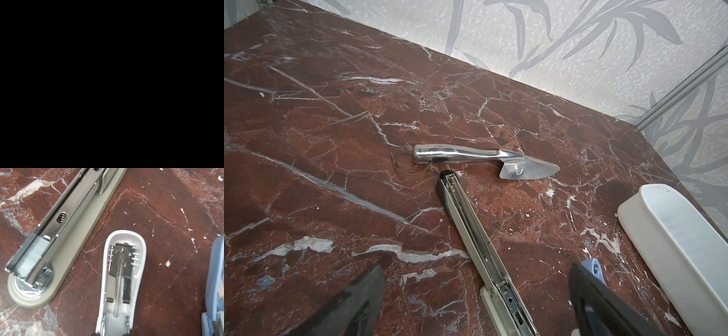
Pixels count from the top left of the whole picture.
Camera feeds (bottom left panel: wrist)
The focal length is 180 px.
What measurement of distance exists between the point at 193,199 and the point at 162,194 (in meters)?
0.032

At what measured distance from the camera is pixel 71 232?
0.141 metres

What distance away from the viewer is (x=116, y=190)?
171 millimetres

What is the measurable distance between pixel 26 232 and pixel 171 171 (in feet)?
0.510

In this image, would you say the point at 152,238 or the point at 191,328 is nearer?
the point at 191,328

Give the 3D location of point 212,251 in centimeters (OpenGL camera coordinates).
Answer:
(7.3, 0.1, -12.9)

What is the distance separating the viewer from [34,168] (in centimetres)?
17.0

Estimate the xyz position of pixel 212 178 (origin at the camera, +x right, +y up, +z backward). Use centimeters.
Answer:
(10.9, 7.5, -18.8)

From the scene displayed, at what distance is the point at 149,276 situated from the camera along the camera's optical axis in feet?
0.486

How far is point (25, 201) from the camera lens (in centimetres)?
15.8

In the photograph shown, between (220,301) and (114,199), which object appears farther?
(114,199)

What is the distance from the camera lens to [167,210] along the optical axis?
17.0 centimetres

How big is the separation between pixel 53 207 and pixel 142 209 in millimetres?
84

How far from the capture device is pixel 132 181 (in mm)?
177

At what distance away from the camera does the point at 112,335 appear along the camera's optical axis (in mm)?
115

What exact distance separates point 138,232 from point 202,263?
0.061 meters

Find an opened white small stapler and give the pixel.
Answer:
(122,278)
